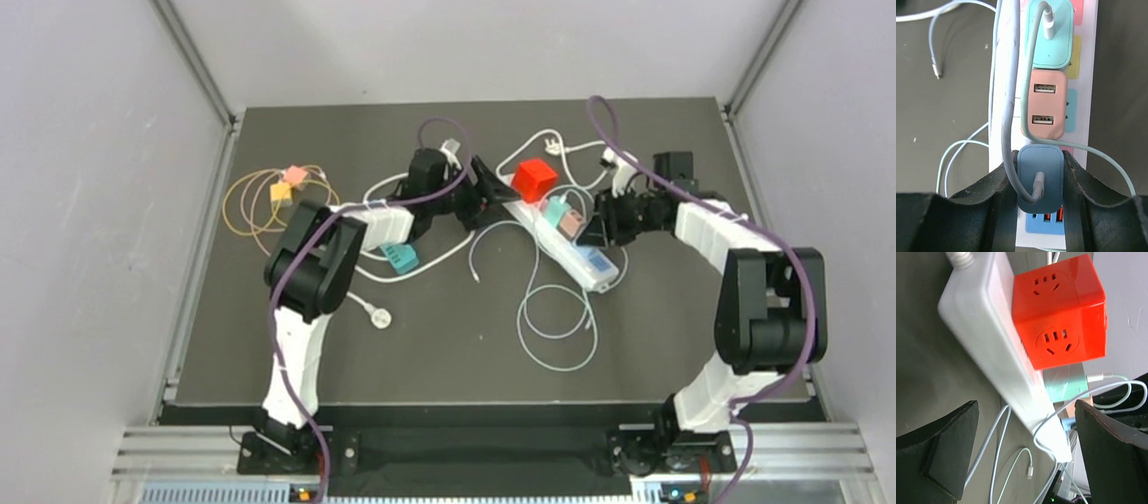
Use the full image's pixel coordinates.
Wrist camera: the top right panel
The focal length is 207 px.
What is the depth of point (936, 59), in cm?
27.8
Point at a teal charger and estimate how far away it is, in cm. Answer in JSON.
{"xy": [1054, 51], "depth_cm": 12.1}
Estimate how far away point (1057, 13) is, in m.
0.12
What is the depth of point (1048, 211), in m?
0.12
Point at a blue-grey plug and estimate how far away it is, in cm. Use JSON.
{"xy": [1040, 175], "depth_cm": 11.4}
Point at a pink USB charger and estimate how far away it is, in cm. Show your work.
Pixel: (1045, 105)
Opposite edges: (1045, 138), (1049, 70)
Span in pixels = √((1049 - 1045)² + (138 - 70)²) = 68 px
Real span ≈ 3.9 cm
Depth = focal length × real span / span in pixels = 207 × 3.9 / 68 = 11.9 cm
